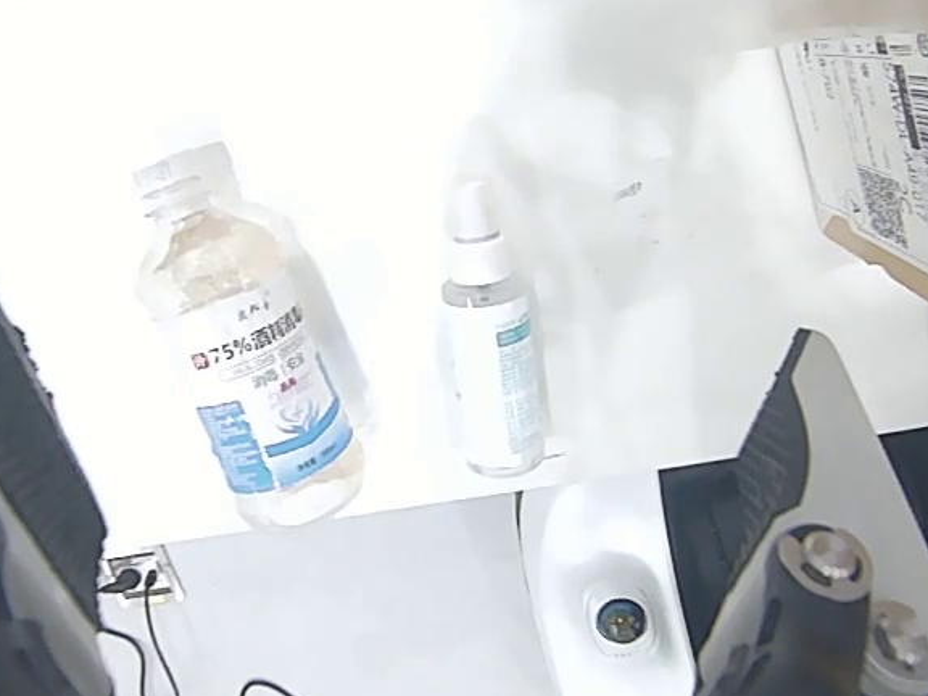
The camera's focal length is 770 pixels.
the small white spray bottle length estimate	0.138 m
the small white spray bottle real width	0.039 m
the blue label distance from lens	0.336 m
